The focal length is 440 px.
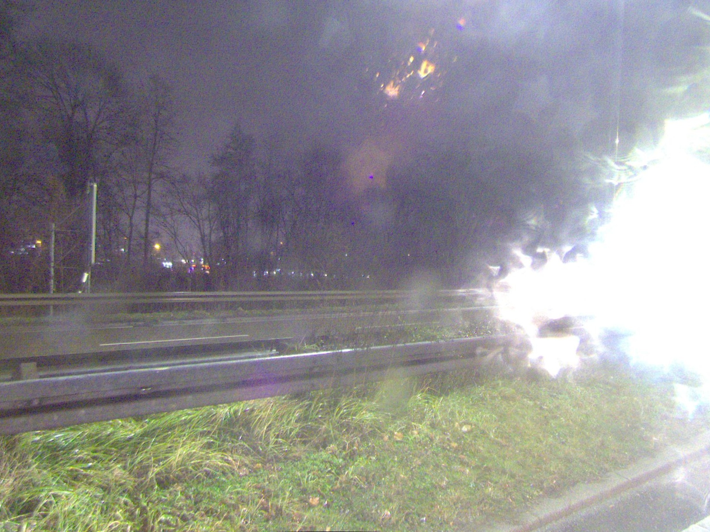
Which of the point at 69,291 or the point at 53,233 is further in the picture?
the point at 53,233

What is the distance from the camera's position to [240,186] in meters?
39.5

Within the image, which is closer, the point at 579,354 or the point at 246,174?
the point at 579,354

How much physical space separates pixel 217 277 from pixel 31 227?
6.46 m

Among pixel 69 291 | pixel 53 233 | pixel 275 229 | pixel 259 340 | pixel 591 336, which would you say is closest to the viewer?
pixel 591 336

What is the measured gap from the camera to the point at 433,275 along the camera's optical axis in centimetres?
2458

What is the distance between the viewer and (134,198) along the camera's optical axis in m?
35.8

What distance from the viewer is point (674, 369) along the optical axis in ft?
20.4

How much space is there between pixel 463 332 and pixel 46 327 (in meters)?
10.6

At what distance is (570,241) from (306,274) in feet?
78.6

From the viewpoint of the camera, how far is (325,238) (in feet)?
80.9

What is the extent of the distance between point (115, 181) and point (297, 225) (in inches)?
817

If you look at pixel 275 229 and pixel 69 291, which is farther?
pixel 275 229

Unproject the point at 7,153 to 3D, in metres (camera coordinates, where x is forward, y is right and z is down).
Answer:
(19.00, -15.75, -4.90)

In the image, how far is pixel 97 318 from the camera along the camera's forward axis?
449 inches

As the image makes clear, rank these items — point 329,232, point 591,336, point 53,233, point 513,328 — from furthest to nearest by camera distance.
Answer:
point 329,232, point 53,233, point 591,336, point 513,328

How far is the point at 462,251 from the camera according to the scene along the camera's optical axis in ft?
89.8

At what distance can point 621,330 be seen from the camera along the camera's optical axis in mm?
6428

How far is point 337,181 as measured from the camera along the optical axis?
45659mm

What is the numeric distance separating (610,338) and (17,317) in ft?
42.0

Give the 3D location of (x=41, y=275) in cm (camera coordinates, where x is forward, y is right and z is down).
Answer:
(1194, -889, 26)

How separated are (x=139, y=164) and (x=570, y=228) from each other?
1469 inches

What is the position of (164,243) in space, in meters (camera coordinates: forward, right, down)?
(16.90, -7.53, -0.85)
